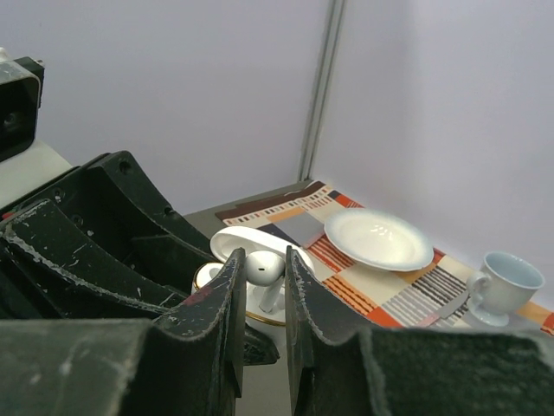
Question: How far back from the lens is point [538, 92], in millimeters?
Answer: 551 mm

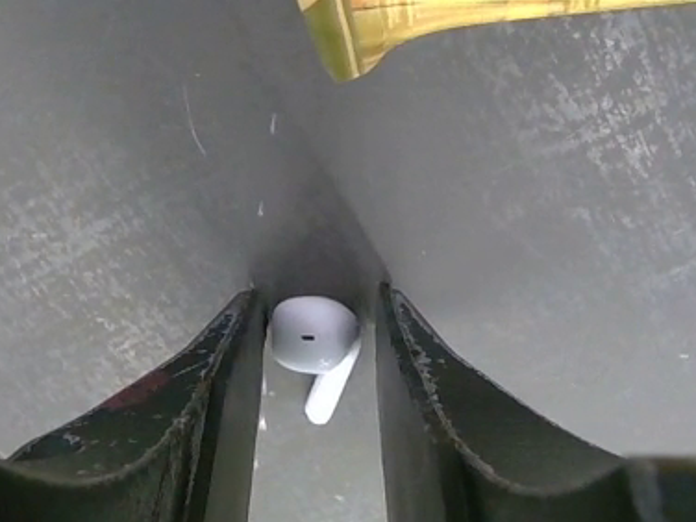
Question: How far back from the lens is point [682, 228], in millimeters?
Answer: 145 mm

